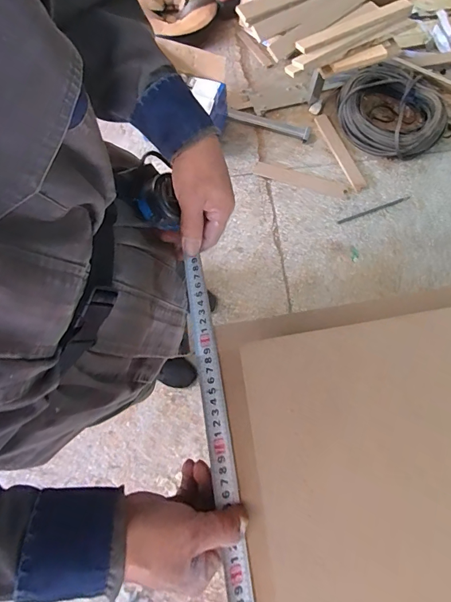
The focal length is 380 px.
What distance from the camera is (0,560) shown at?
1.119ft

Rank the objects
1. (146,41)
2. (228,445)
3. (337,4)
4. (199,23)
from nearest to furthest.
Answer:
(146,41), (228,445), (337,4), (199,23)

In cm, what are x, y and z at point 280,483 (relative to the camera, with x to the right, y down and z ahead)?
(4.8, 14.3, 35.0)

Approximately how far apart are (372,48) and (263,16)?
0.367 m

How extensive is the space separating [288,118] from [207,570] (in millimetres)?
1559

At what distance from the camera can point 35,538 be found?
352 millimetres

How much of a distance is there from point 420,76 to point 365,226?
74.3 cm

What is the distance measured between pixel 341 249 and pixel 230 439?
1.182 meters

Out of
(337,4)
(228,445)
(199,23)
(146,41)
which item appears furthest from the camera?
(199,23)

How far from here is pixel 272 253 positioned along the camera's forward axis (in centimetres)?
144.9

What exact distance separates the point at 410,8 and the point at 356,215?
29.20 inches

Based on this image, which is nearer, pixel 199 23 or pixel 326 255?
pixel 326 255

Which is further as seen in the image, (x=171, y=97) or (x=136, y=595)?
(x=136, y=595)

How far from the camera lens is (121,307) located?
398 mm

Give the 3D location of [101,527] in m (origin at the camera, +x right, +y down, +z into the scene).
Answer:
(-0.098, 0.174, 0.364)

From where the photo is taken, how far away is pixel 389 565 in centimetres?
33.6

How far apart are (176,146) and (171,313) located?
0.789 ft

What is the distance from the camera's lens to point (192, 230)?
40.9cm

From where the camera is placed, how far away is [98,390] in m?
0.421

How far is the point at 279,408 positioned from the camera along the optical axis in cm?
34.9

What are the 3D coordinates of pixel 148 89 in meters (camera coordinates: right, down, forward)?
(-0.076, -0.212, 0.344)

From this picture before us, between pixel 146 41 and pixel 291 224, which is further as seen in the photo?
pixel 291 224

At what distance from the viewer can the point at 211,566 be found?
38.2 centimetres
